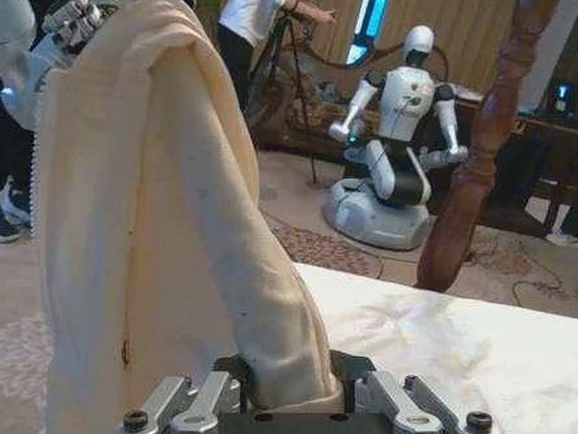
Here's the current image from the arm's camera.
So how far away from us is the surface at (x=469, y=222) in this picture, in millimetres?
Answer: 1159 mm
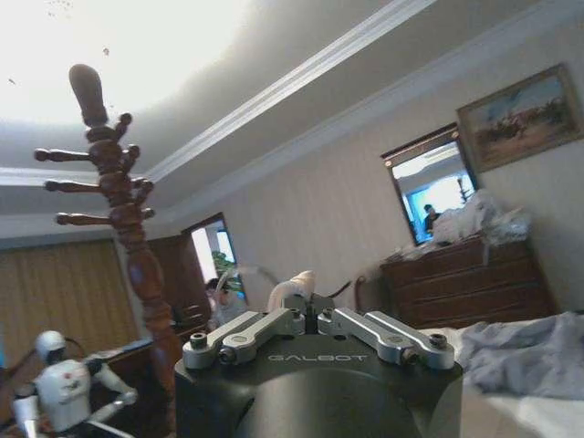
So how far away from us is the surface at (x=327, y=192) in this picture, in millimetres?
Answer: 4039 mm
